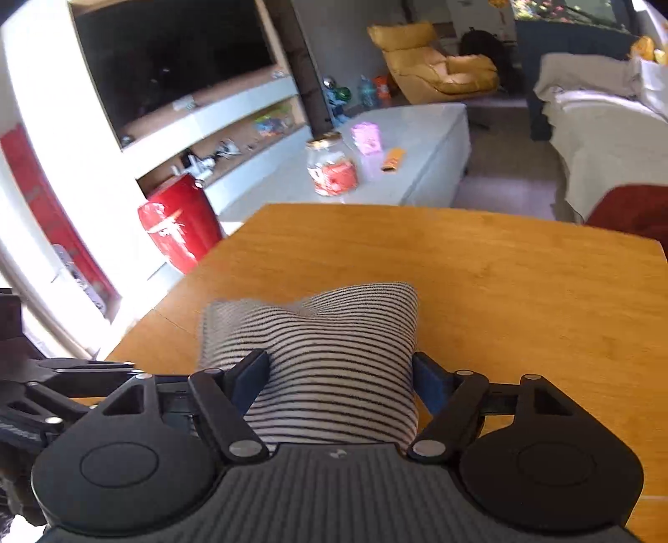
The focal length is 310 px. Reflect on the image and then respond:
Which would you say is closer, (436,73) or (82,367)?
(82,367)

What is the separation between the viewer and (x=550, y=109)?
46.88 inches

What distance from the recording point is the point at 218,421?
0.214ft

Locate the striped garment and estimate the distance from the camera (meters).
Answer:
[330, 359], 0.124 meters

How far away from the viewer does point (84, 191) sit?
133.2 centimetres

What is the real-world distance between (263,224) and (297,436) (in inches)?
15.95

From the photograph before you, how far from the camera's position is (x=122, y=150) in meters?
1.409

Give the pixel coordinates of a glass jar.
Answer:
[332, 167]

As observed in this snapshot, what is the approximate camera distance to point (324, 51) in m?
2.806

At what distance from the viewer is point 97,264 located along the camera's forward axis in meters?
1.568

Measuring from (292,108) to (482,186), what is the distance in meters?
2.000

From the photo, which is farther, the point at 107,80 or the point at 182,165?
the point at 182,165

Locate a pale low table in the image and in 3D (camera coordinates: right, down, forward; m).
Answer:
(418, 159), at (0.224, -0.346, 0.802)

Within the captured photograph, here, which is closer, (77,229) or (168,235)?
(168,235)

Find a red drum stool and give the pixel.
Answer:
(180, 222)

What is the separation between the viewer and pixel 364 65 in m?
3.468

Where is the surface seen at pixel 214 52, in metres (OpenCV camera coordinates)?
(-0.949, -1.789, 1.785)

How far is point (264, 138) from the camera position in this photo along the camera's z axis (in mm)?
2511

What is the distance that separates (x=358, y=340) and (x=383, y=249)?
204mm

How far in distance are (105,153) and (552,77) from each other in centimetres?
265.4

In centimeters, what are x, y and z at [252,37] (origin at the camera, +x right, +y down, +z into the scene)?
(-72.6, -209.9, 197.9)
